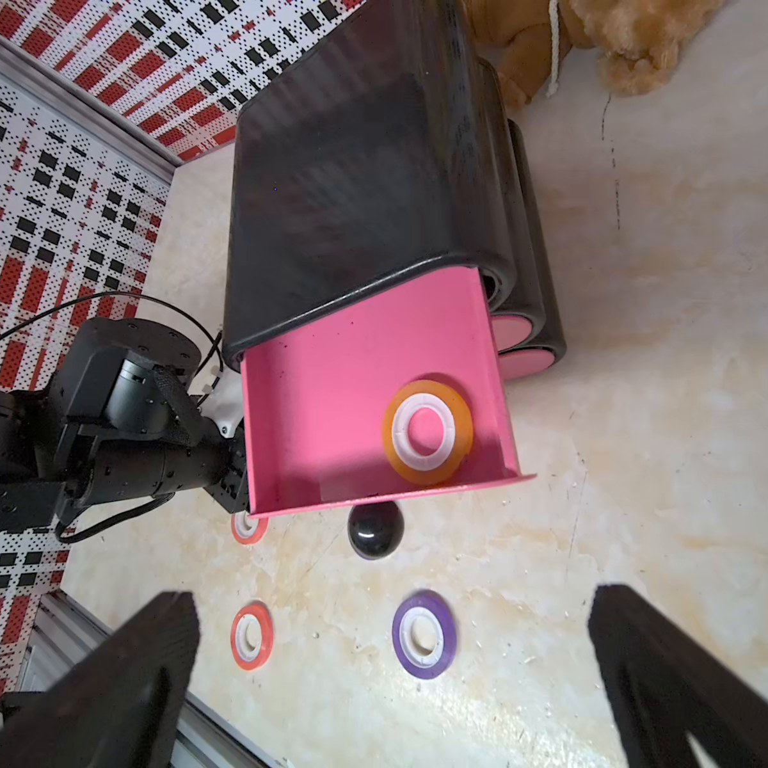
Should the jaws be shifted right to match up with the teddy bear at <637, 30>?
Yes.

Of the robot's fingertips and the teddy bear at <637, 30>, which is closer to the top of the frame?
The teddy bear at <637, 30>.

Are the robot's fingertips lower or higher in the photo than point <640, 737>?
Higher.

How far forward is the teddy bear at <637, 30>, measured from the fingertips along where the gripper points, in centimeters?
33.8 centimeters.

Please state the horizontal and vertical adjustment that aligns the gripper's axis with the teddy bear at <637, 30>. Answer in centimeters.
18.5 centimeters right / 16.2 centimeters up.

